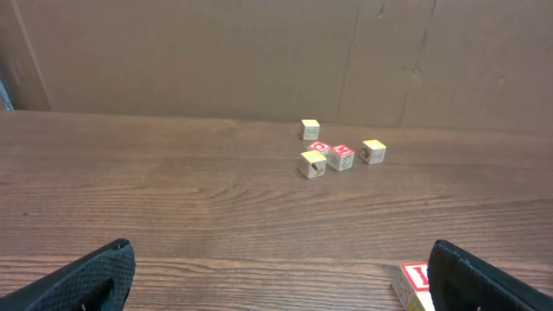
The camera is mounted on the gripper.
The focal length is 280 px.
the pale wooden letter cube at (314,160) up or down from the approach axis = down
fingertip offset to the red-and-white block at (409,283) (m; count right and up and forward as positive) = [0.119, -0.140, 0.103]
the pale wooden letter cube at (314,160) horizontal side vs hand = right
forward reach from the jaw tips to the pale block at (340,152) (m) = 0.338
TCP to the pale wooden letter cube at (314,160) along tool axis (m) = 0.309
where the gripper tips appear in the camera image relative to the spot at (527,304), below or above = above
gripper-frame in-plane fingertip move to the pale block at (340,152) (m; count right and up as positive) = [0.102, -0.121]
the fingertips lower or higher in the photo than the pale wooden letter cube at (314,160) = lower
